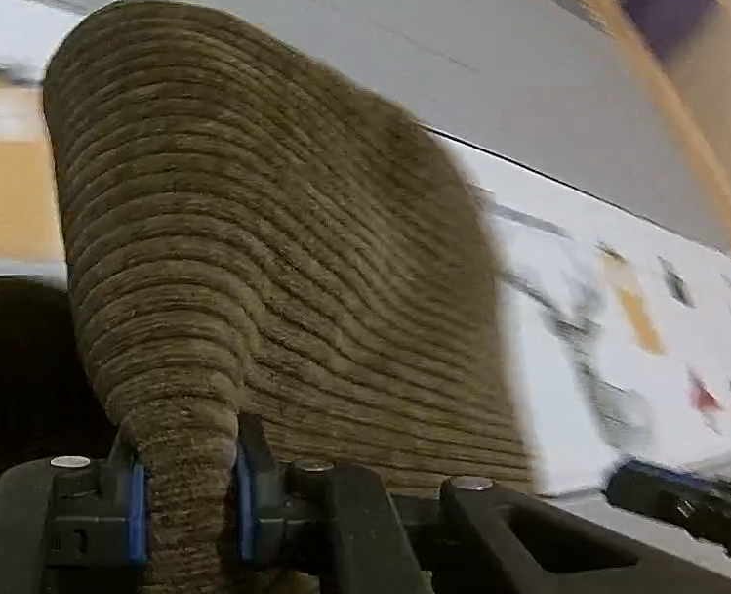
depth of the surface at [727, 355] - 867 mm
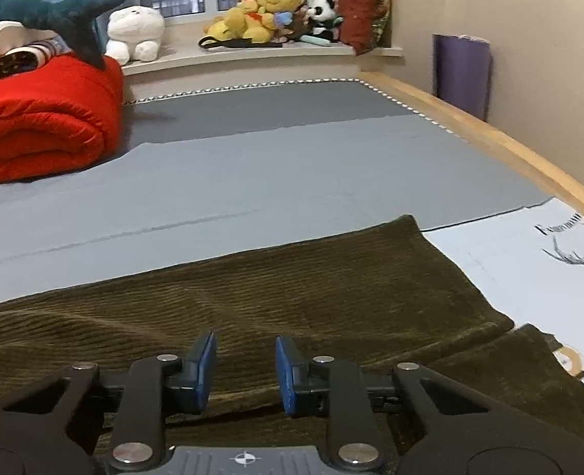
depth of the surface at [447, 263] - 485 mm
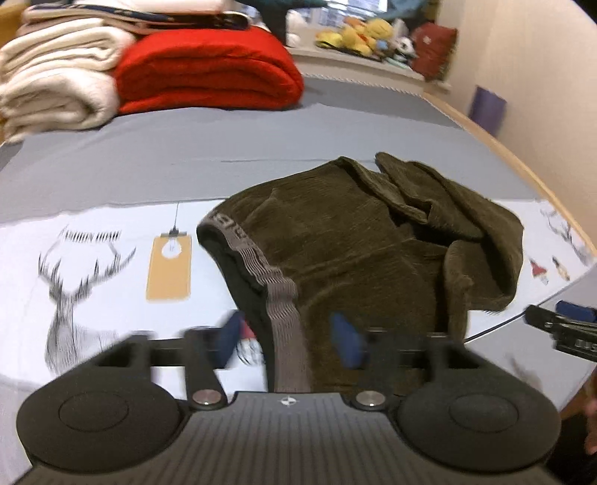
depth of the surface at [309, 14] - 1029 mm
